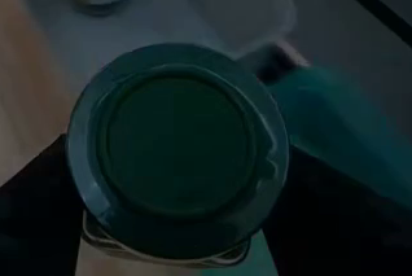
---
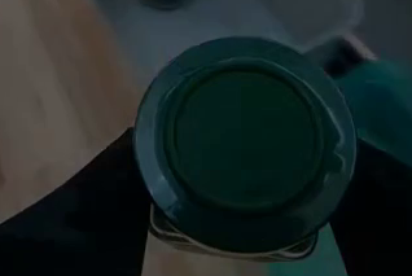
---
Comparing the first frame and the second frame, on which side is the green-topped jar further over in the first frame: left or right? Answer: left
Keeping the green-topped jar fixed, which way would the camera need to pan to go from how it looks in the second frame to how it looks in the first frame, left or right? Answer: right
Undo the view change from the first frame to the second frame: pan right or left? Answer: right
